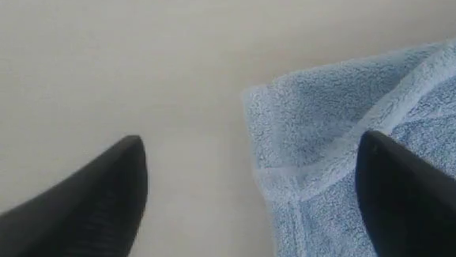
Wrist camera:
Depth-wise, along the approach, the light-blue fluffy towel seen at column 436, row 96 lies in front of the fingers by 125 mm.
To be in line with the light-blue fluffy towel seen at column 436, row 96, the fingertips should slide 115 mm to the right.
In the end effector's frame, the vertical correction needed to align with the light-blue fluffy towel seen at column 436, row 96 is 27 mm down.
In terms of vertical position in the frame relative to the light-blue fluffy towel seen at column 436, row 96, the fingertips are further down.
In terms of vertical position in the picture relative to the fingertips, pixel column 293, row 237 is further down.
